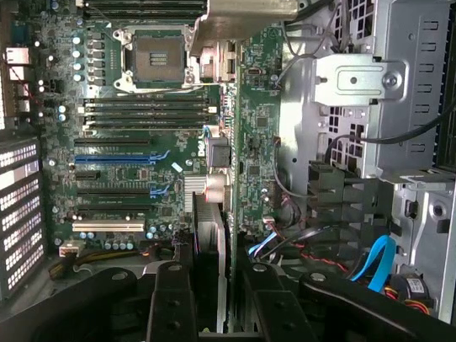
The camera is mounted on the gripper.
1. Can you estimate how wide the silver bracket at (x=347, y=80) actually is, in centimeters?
5 centimeters
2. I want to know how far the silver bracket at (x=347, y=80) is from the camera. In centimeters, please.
31 centimeters
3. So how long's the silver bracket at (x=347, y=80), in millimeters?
88 millimeters
